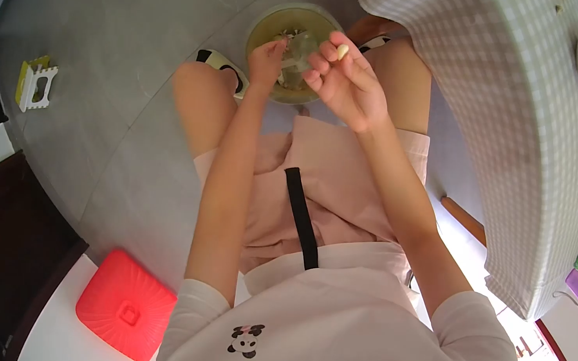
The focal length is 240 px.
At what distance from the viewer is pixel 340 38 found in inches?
7.88

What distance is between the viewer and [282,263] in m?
0.365

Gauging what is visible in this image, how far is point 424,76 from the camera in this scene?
34.0 centimetres

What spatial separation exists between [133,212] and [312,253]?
3.242ft

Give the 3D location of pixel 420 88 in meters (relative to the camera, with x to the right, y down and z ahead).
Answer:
(0.223, -0.161, 0.350)

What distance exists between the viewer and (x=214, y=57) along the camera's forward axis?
712 millimetres

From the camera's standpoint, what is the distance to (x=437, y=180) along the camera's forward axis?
98.0cm

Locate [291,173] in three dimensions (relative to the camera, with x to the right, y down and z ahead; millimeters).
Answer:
(4, -12, 402)

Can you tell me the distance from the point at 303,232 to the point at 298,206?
0.144 ft

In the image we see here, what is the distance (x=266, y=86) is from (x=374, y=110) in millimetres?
191

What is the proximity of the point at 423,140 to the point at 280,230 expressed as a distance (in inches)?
11.29

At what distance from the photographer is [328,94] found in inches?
10.57

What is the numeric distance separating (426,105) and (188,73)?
40.8 centimetres

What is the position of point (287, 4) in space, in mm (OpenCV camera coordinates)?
(-11, -437, 481)

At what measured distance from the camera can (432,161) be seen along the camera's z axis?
0.989 m

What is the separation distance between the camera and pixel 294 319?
0.723 ft

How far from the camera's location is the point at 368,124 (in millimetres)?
273

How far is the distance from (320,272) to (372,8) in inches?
15.81
